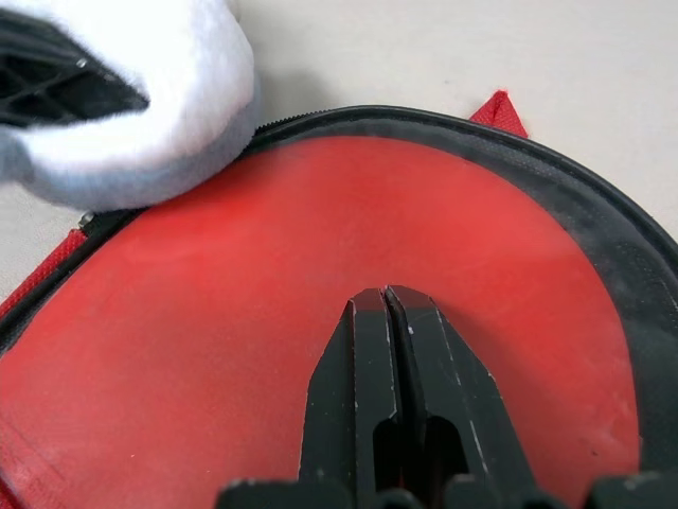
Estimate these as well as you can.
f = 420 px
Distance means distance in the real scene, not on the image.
- distance between point 105,427 and point 204,368: 2.7 cm
- straight-line distance point 620,308 to point 102,225: 14.4 cm
- more remote of point 336,65 and point 105,427: Point 336,65
- distance camera to point 594,387: 9.4 cm
- point 102,225 depth estimate: 12.3 cm
- distance point 336,65 to point 155,28: 9.4 cm
- point 155,28 distance from viewpoint: 10.5 cm
- point 620,308 camera distance: 10.4 cm
